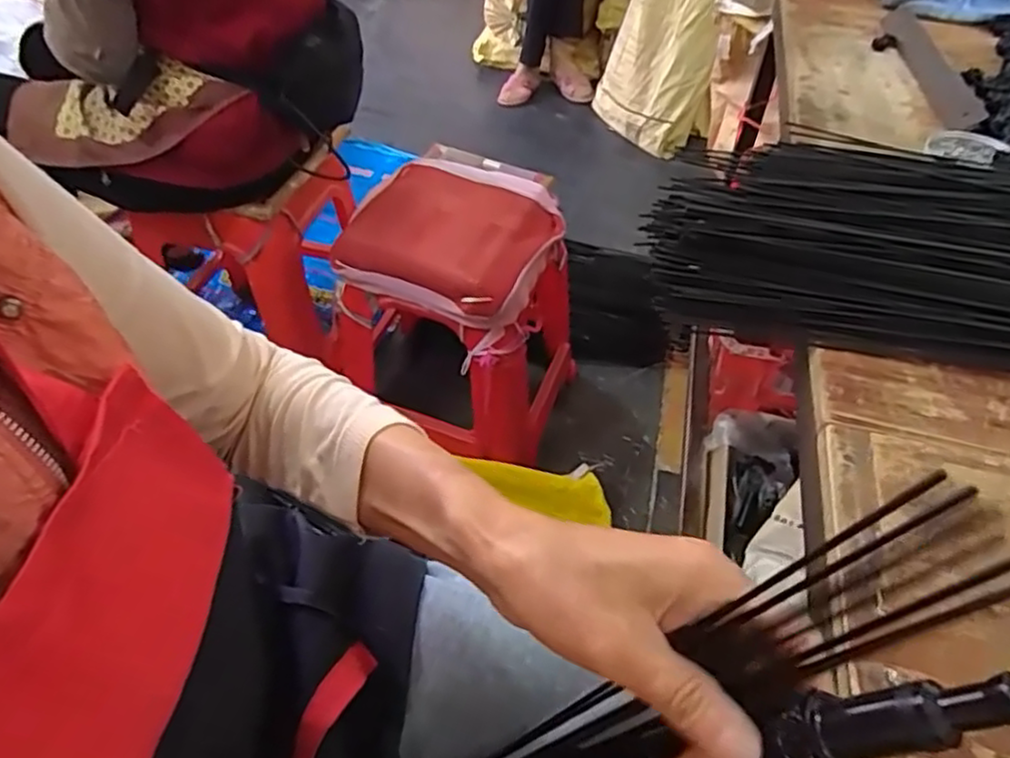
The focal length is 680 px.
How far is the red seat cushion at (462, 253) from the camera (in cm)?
109.3
